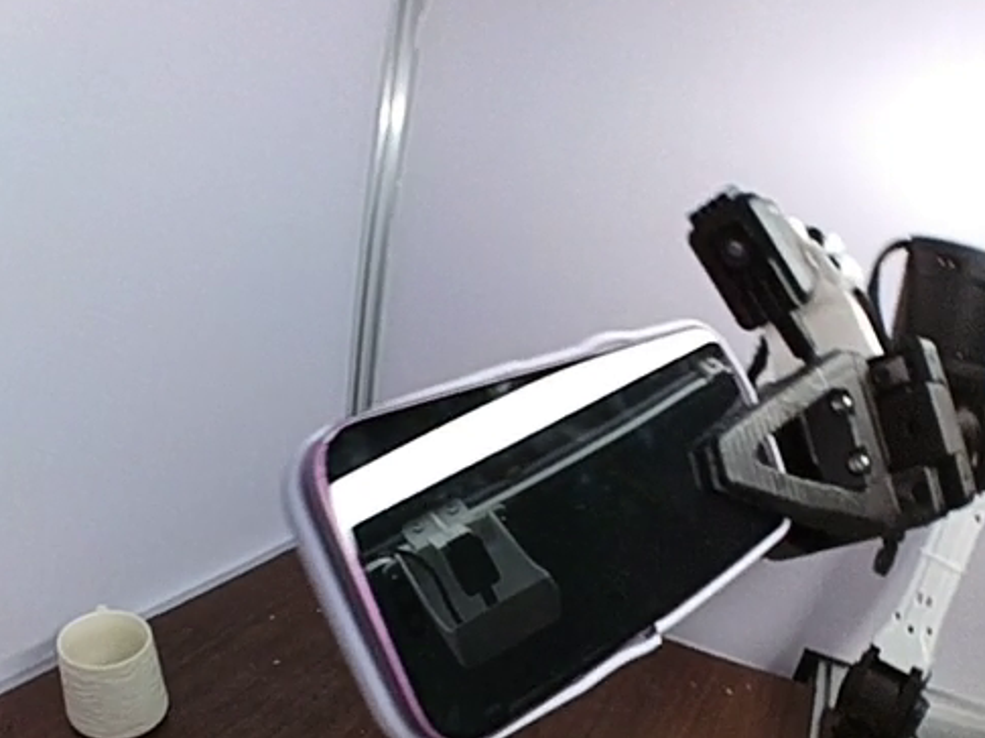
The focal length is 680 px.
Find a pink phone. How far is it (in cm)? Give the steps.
Pixel: (510, 529)
Edge pixels: (484, 372), (609, 672)
Apparent size = sqrt((609 - 484)^2 + (672 - 372)^2) = 325 px
True size: about 7.5 cm
Distance = focal length * true size / apparent size = 680 * 7.5 / 325 = 15.7 cm
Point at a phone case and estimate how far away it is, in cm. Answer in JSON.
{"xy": [330, 556], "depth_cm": 12.9}
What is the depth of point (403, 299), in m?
0.965
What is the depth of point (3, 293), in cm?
49.8
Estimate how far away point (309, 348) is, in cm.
90.5
